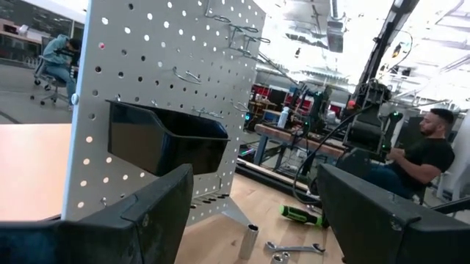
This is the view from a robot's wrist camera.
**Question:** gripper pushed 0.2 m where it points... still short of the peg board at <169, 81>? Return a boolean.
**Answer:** True

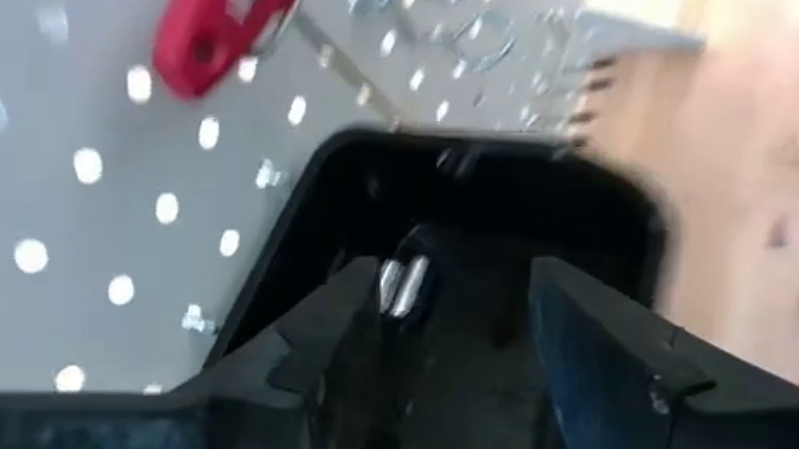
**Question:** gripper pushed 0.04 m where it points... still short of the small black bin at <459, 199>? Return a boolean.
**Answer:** True

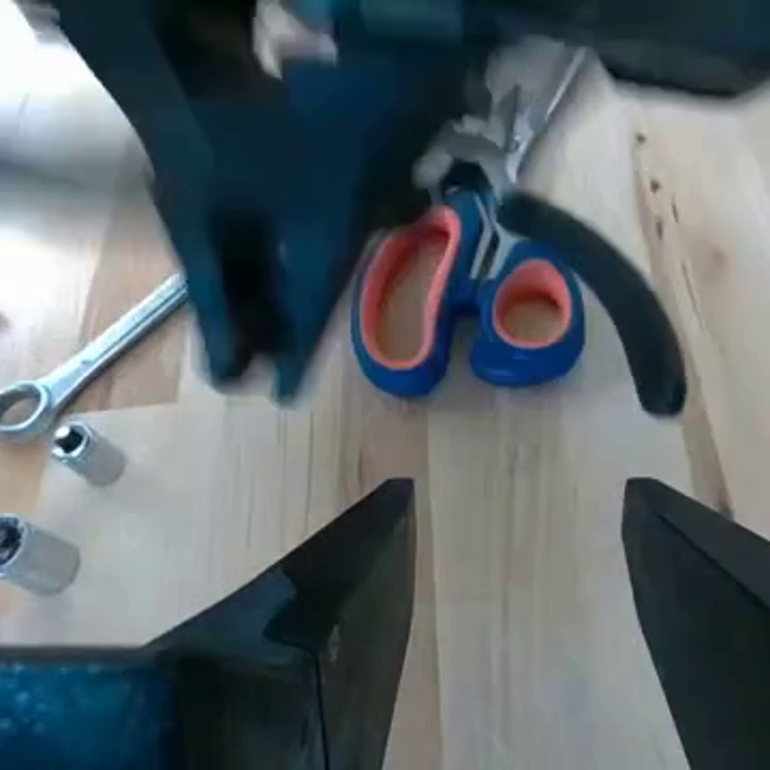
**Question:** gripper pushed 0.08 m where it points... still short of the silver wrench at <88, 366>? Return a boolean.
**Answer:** True

